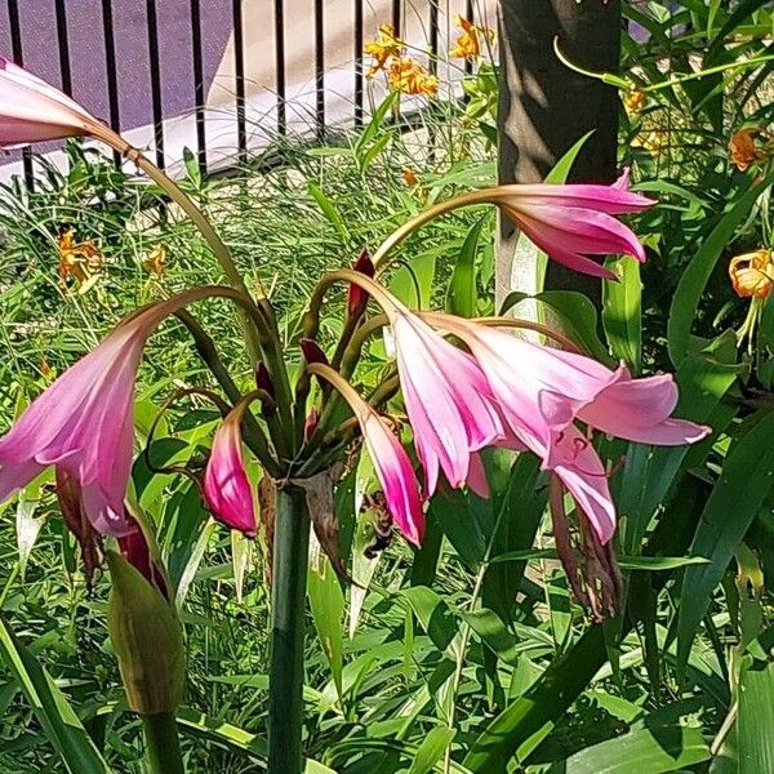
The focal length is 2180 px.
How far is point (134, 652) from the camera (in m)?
0.97
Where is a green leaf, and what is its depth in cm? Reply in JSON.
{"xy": [703, 272], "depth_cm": 122.4}
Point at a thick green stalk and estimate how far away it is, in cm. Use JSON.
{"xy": [287, 634], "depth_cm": 99.3}
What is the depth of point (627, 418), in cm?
89.9
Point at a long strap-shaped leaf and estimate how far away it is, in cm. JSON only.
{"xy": [538, 706], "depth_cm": 116.4}
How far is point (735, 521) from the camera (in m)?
1.18
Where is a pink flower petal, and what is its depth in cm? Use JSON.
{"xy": [443, 400], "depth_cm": 86.7}
